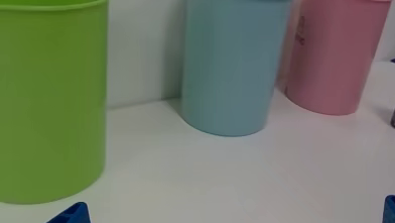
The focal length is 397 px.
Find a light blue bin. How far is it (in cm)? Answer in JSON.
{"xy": [235, 54], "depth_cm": 52.6}
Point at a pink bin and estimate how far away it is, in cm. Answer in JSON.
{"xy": [333, 44], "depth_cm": 65.1}
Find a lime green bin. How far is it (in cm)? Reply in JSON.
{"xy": [45, 84], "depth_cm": 37.1}
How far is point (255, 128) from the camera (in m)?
0.61
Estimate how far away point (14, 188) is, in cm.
40.3
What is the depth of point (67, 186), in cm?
43.1
